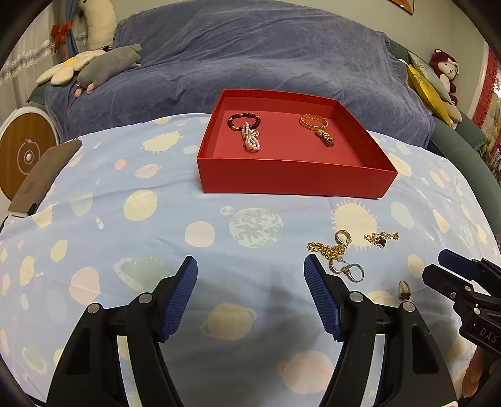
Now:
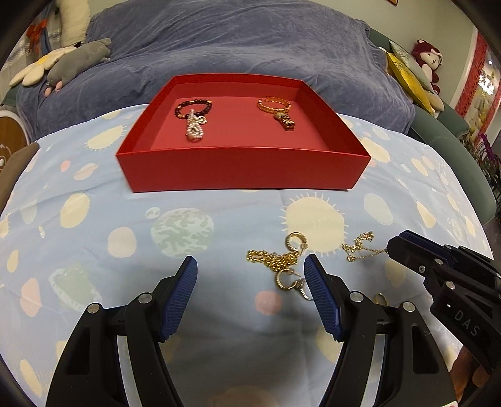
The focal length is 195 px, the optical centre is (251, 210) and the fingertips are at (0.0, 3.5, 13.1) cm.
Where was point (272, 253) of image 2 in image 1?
[326, 245]
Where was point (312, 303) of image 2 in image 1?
[357, 285]
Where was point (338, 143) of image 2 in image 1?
[369, 159]
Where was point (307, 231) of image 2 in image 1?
[350, 229]
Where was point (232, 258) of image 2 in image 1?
[296, 248]
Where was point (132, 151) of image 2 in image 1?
[207, 157]
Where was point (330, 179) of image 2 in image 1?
[365, 190]
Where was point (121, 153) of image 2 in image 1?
[200, 158]
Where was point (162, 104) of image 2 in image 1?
[218, 115]
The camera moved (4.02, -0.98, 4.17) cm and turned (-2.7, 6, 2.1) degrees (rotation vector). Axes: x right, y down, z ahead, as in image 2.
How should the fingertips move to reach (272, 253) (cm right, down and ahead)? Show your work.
Same point in image 1: (326, 245)
Lens distortion: too large to triangulate
Depth ~ 15.0 cm
Right of the camera = (x - centre x) * depth / focal length = (272 - 251) * 15.0 / 195 = 1.6 cm
Down from the camera = (y - centre y) * depth / focal length = (253 - 210) * 15.0 / 195 = 3.3 cm
From the fingertips = (right, down, depth) - fingertips = (1.6, 3.3, 15.0) - (0.0, 3.5, 13.1) = (1.6, -0.2, 1.9) cm
Would the fingertips close on that exact spot? no
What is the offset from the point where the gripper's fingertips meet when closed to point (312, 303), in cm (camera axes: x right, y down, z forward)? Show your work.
Same point in image 1: (357, 285)
Lens distortion: noticeable, but triangulation still works here
Corrected for the turn = (357, 285) rotated by (2.7, -6, -2.1) degrees = (333, 268)
Disparity in y = 268 - 303 = -35 px
Pixels from centre = 268 - 210 = 58 px
Depth = (focal length * move down - pixels from centre * move ahead) / disparity = (195 * (-0.98) - 58 * 4.17) / (-35) = (-191.1 - 241.86) / (-35) = -432.96 / (-35) = 12.4 cm
Right of the camera ~ 4.3 cm
Down from the camera ~ 6.7 cm
From the fingertips = (right, down, depth) - fingertips = (4.3, 6.7, 12.4) - (0.0, 3.5, 13.1) = (4.3, 3.2, -0.7) cm
Would the fingertips close on that exact spot? no
